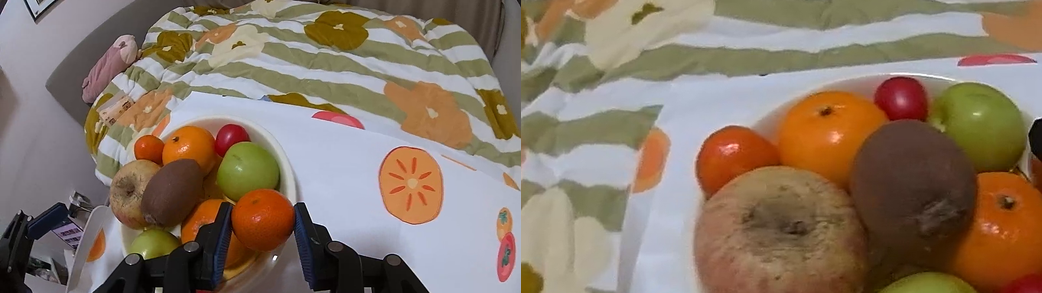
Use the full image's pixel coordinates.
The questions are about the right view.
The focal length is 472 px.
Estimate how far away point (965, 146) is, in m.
0.219
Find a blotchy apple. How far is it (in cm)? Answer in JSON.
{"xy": [781, 254], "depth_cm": 16.2}
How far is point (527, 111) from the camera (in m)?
0.651
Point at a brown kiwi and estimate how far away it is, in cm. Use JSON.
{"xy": [913, 187], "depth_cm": 16.5}
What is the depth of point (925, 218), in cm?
16.2
